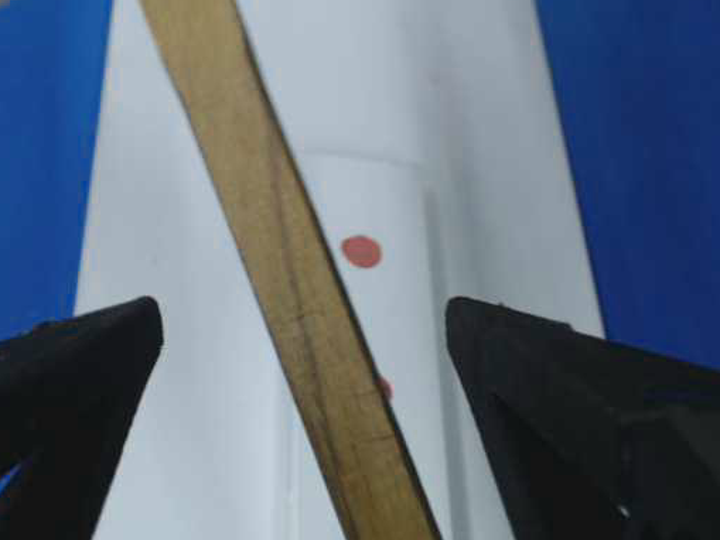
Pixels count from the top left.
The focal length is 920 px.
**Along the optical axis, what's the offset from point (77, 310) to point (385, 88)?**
around 104 millimeters

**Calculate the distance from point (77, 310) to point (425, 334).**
around 139 millimeters

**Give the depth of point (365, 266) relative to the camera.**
around 386 millimeters

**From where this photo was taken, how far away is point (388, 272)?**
around 387 millimeters

